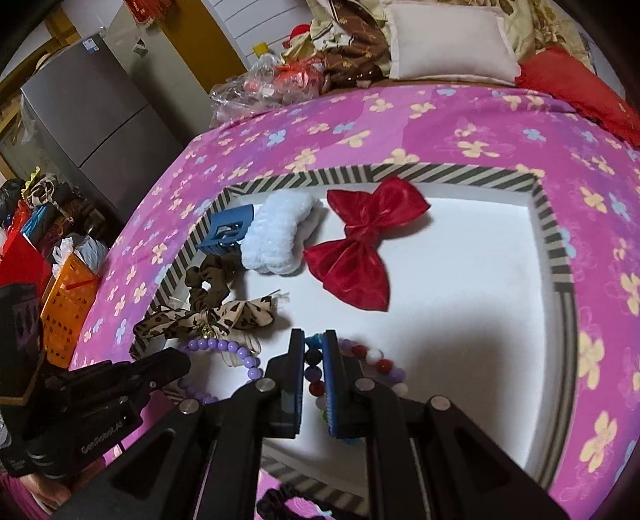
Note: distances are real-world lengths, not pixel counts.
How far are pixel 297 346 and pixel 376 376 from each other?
61mm

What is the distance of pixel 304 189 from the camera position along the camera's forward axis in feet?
0.790

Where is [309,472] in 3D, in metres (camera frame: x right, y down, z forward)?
(0.001, 0.115, 0.108)

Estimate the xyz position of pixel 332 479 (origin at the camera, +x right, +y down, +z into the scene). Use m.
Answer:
(0.014, 0.119, 0.104)

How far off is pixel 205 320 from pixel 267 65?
0.919 meters

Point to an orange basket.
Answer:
(67, 296)

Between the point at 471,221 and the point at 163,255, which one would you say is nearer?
the point at 471,221

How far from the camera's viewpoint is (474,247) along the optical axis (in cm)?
14.8

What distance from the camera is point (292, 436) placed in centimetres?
6.3

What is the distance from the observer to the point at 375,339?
0.481 feet

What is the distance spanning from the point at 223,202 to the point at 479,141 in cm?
32.4

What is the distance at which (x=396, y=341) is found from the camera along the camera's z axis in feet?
0.460

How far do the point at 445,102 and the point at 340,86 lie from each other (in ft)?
1.559

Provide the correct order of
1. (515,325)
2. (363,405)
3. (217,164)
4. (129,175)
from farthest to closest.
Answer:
(129,175) → (217,164) → (515,325) → (363,405)

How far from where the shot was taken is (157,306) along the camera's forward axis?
216mm

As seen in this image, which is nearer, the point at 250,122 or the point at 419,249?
the point at 419,249

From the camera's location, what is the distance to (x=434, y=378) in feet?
0.387

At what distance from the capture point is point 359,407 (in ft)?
0.227

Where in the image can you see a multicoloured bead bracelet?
(380, 364)
